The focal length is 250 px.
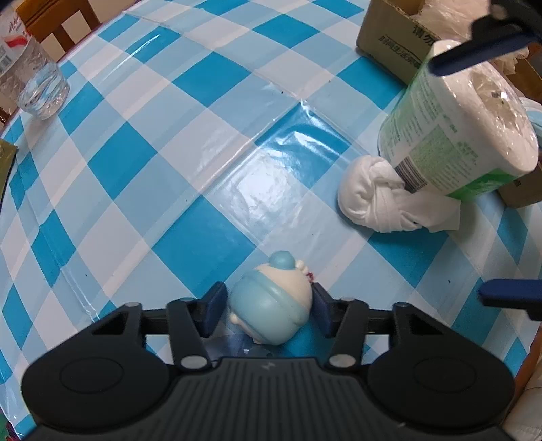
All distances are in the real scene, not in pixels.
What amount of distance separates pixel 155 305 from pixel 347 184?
0.155 m

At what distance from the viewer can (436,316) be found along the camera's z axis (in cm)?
16.1

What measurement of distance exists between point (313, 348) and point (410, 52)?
0.849ft

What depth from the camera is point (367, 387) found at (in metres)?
0.045

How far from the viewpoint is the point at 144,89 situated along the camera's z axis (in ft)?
0.649

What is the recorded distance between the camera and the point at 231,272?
0.168m

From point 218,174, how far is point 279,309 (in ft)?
0.357

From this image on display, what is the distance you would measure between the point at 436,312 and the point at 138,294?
0.230 metres

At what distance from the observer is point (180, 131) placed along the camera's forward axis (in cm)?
18.8

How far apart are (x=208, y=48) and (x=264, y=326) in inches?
10.12

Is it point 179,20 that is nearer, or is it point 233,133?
point 233,133

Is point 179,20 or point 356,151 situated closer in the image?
point 356,151

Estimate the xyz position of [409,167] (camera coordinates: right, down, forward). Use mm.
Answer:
(96, -41, 151)

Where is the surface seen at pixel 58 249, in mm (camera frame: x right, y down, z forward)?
(-190, 19, 169)

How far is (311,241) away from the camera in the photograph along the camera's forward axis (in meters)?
0.173

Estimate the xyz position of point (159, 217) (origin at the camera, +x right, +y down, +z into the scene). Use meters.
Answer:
(-0.080, -0.007, 0.175)

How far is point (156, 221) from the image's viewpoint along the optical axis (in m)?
0.174

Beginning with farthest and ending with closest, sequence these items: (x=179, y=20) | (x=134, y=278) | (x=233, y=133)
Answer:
(x=179, y=20)
(x=233, y=133)
(x=134, y=278)

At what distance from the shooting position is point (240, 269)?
169mm

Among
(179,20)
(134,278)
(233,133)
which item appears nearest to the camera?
(134,278)

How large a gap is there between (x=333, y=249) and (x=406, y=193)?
2.54 inches

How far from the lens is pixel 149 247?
6.73 inches

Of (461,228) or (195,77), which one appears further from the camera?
(195,77)
